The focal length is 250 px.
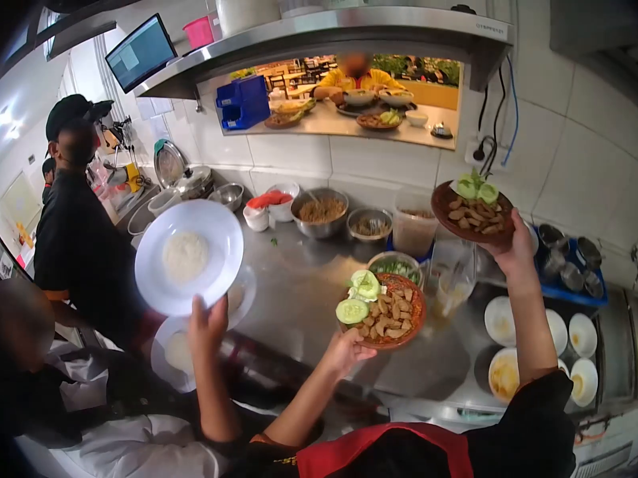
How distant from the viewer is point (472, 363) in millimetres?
507

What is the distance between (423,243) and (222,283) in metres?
0.628

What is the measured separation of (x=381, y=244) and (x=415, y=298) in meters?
0.480

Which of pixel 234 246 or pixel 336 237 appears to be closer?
pixel 234 246

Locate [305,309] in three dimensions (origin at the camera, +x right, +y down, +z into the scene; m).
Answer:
(-0.043, 0.212, 0.718)

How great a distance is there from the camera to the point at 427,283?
2.290 feet

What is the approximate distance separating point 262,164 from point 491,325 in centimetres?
109.1

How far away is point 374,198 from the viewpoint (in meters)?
0.869

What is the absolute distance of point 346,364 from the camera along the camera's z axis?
379mm

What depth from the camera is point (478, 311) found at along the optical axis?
2.086 ft

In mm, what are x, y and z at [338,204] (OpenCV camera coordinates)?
(74, -133, 946)

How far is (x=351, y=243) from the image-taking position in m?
0.943

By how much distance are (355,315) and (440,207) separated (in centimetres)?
24.8

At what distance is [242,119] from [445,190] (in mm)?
930

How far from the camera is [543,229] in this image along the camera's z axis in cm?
57.6

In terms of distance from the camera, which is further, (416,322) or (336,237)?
(336,237)

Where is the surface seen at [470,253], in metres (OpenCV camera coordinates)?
(0.489, 0.047, 0.689)

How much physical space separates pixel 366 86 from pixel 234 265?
1.340 meters

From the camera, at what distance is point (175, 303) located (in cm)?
37.0

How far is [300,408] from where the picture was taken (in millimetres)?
341
